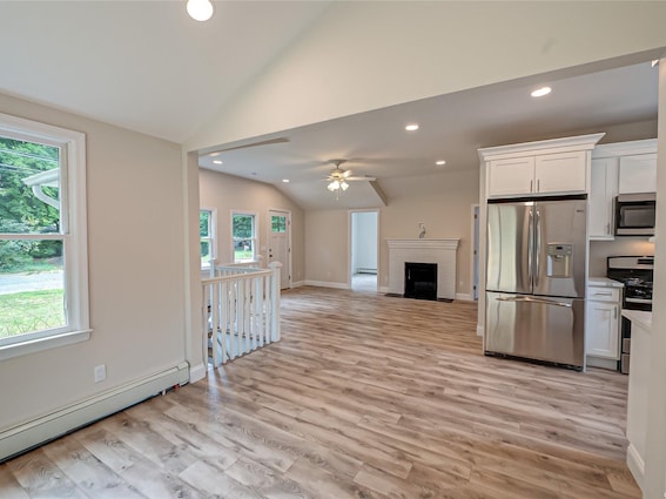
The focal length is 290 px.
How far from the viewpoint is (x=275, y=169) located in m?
5.81

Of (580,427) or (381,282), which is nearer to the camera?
(580,427)

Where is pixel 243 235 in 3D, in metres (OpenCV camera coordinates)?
(-2.11, -0.33, 6.88)

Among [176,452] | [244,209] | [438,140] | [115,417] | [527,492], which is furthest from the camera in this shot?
[244,209]

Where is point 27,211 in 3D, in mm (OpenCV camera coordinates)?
(-2072, -255, 1966)

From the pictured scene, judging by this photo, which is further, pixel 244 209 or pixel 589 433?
pixel 244 209

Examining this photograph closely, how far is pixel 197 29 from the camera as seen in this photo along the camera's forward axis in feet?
6.11

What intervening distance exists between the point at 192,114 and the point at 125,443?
8.24 feet

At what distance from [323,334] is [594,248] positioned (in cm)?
358

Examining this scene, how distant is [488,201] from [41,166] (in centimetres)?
410

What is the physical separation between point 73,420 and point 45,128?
205 cm

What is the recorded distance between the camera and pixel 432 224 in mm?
6931

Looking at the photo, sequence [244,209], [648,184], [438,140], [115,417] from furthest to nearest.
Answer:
[244,209] > [438,140] > [648,184] > [115,417]

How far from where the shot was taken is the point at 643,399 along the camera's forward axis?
170cm

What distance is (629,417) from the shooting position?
187 centimetres

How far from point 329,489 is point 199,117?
286cm

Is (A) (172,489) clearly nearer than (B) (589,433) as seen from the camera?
Yes

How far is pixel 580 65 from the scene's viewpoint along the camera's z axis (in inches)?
55.4

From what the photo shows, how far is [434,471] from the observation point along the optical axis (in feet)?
5.75

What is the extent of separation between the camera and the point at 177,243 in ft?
9.00

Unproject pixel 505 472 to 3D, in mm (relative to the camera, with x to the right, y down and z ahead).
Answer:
(1023, 1322, 1747)

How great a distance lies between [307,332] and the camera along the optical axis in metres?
4.32

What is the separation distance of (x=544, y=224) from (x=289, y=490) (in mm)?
3296
